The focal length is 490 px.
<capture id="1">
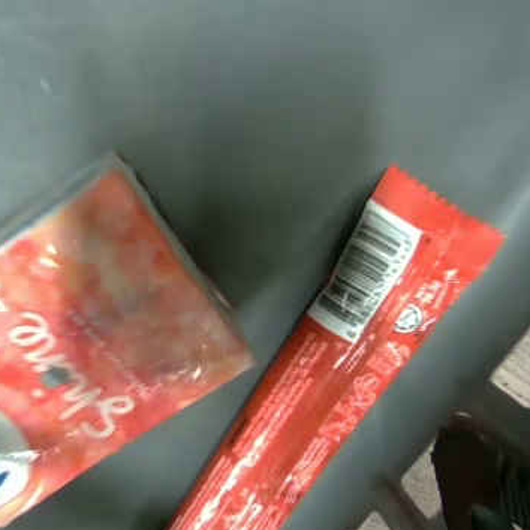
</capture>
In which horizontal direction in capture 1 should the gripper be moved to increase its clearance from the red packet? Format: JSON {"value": "left"}
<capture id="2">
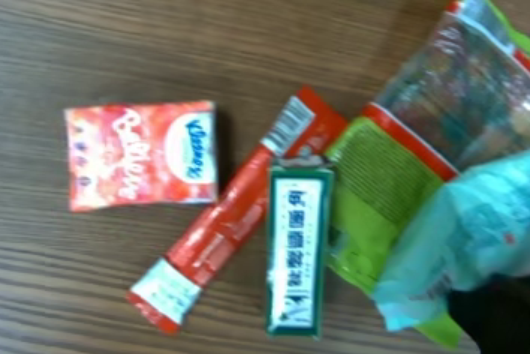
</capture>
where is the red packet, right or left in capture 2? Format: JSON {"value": "left"}
